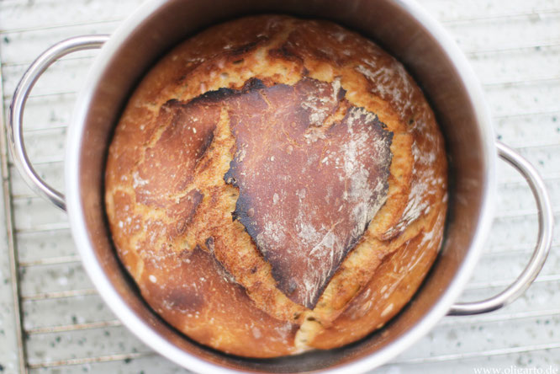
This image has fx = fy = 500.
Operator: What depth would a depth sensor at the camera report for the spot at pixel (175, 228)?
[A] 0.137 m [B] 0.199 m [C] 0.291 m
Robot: C
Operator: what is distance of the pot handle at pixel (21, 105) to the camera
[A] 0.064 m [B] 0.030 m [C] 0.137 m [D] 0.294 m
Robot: D
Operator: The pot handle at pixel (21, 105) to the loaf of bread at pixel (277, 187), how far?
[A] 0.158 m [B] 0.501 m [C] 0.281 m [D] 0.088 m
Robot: A
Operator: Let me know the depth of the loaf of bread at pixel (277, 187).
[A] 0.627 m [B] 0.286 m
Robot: B
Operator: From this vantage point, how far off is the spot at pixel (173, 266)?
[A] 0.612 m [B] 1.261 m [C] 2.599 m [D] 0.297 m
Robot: D
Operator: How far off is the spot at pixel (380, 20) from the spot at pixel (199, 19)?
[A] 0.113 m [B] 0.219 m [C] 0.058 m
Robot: A
